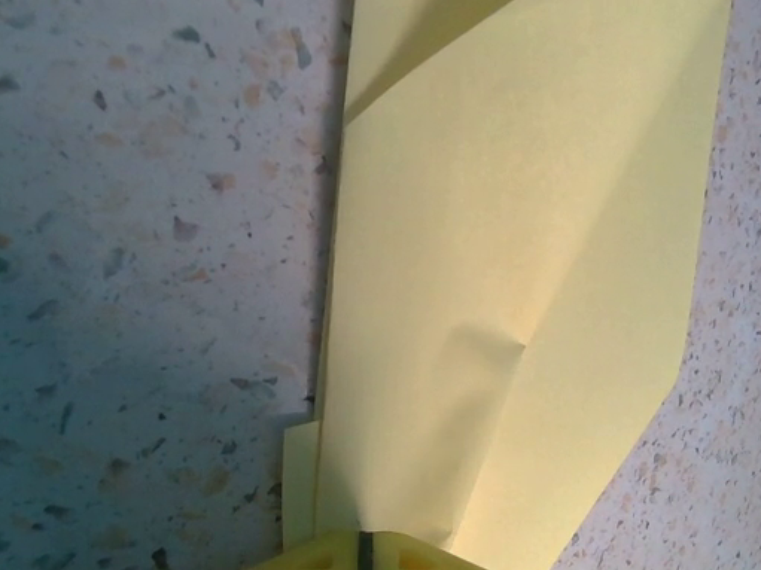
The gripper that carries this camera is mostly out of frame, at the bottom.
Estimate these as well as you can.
For the TCP to aim directly at the paper at [527, 133], the required in-plane correction is 3 cm to the right and 6 cm up.
Depth-wise, along the approach, the paper at [527, 133] lies in front of the fingers by 3 cm.
